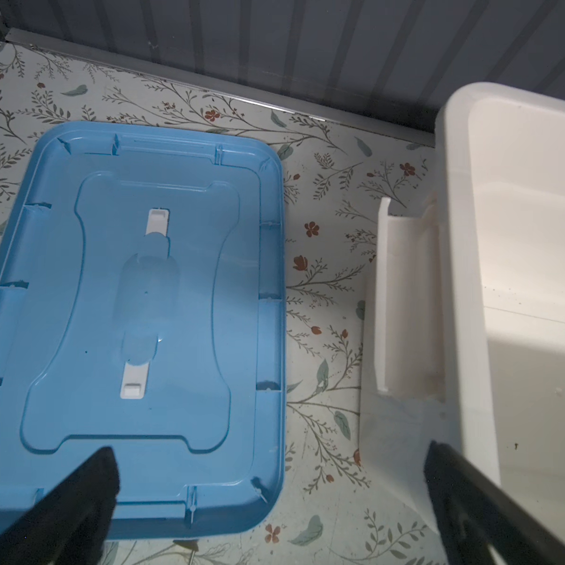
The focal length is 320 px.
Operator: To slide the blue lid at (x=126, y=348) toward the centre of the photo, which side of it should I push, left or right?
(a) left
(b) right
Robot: (a)
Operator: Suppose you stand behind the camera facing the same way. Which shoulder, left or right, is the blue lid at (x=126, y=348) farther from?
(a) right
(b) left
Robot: (a)
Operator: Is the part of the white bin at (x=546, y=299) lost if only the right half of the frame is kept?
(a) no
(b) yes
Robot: (a)
